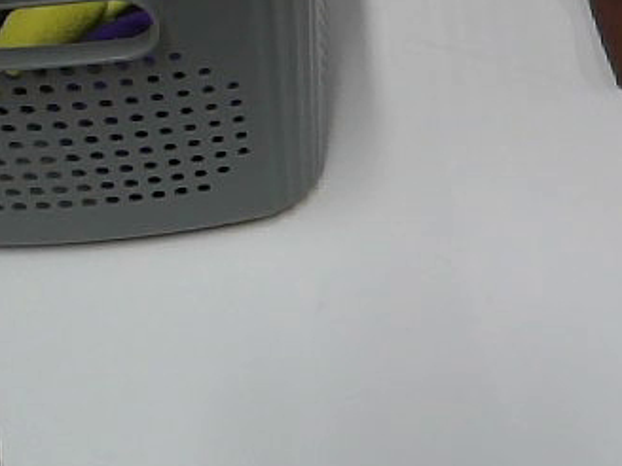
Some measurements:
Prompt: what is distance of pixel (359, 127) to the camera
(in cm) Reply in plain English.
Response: Estimated at 47.6 cm.

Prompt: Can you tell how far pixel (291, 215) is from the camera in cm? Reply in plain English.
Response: 44.3 cm from the camera.

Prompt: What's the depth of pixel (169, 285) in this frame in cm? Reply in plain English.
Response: Depth: 42.4 cm.

